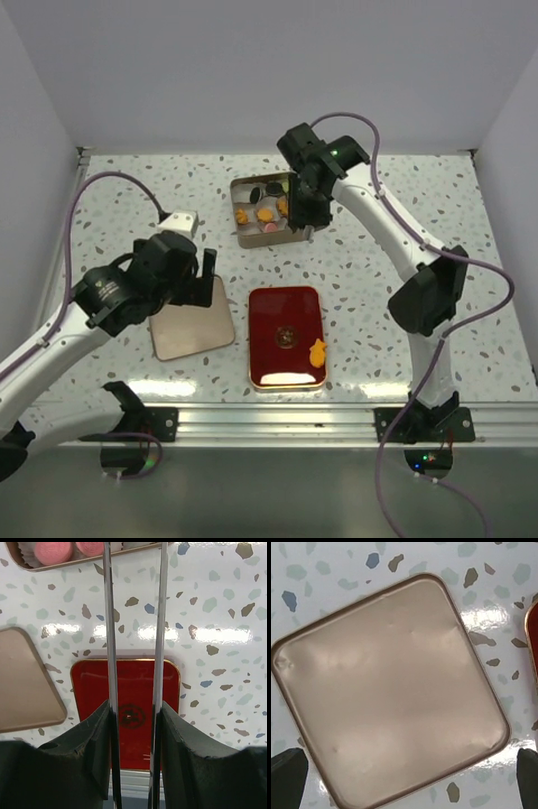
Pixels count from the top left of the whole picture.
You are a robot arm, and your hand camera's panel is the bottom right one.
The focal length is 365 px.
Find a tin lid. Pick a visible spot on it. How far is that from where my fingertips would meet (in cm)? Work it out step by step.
Where the fingertips would meet: at (409, 756), depth: about 14.8 cm
Tin lid: at (391, 689), depth: about 35.2 cm
Ahead = object depth - fingertip depth = 35.2 - 14.8 = 20.4 cm
Right of the fingertips: about -2.9 cm
Down from the fingertips: about -3.1 cm
Total distance = sqrt(ahead^2 + right^2 + down^2) = sqrt(20.4^2 + (-2.9)^2 + (-3.1)^2) = 20.8 cm
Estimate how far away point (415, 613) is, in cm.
34.9
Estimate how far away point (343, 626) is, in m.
0.35
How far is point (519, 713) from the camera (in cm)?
35.5
